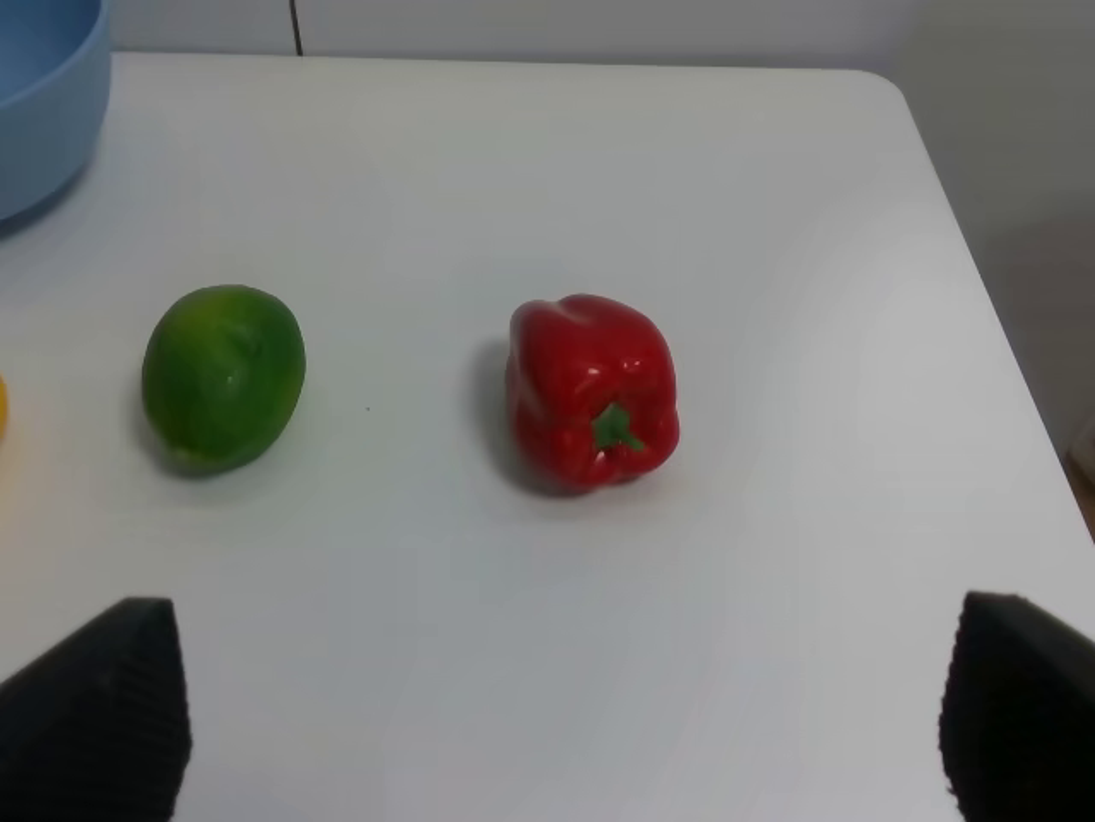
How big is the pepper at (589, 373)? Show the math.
True size ~ 8.8 cm
Edges: (584, 294), (598, 487)
Size in the image = sqrt((598 - 584)**2 + (487 - 294)**2) = 194 px
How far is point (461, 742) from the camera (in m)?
0.380
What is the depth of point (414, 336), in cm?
50.5
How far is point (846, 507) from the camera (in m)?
0.456
